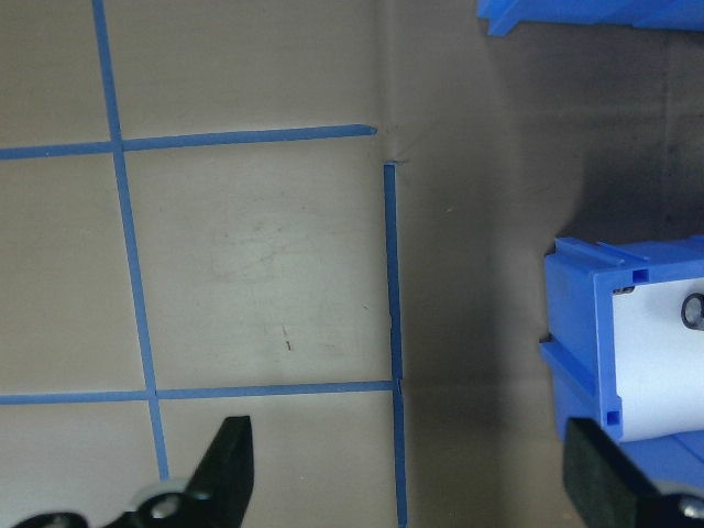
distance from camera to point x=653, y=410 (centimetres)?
45.2 cm.
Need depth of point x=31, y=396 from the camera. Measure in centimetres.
50.4 cm.
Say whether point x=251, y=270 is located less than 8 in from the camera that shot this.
No.
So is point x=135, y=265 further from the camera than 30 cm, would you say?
Yes.
